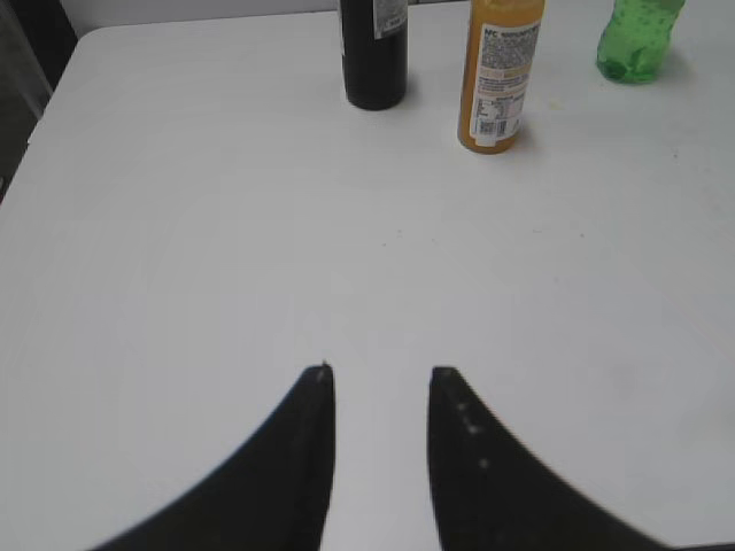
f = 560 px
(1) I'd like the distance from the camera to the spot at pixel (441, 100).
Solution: Roughly 533 mm.
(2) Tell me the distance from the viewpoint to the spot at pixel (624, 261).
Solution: Roughly 408 mm.
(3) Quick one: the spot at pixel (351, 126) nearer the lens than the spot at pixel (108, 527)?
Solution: Nope.
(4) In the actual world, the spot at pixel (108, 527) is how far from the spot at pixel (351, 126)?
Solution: Roughly 359 mm.
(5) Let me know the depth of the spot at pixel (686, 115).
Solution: Roughly 506 mm.
